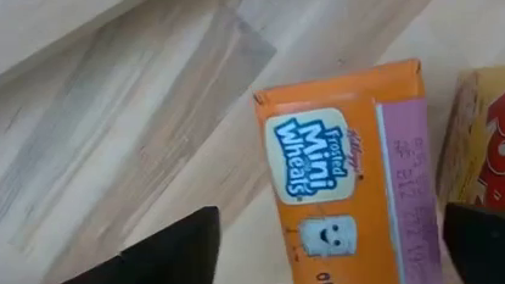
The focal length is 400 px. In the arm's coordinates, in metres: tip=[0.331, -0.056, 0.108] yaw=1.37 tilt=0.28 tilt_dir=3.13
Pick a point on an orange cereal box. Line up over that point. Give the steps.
Orange cereal box: pixel (343, 124)
Going straight down, the gripper lands at: (330, 223)
Error right in the image ≈ 0.003 m
Error up in the image ≈ 0.027 m
Image right, in the arm's axes = (cos(yaw), sin(yaw)) = (cos(1.37), sin(1.37)) = (0.199, 0.980)
Image up, in the arm's axes = (-sin(yaw), cos(yaw)) = (-0.980, 0.199)
Move = error right × image right + error up × image up = 0.003 × (0.199, 0.980) + 0.027 × (-0.980, 0.199) = (-0.026, 0.008) m
Target = tip + move = (0.331, -0.056) + (-0.026, 0.008) = (0.305, -0.048) m
Length of the move = √((-0.026)² + 0.008²) = 0.027 m
Lined up already (within 0.02 m)? 0.027 ≥ 0.02, so no
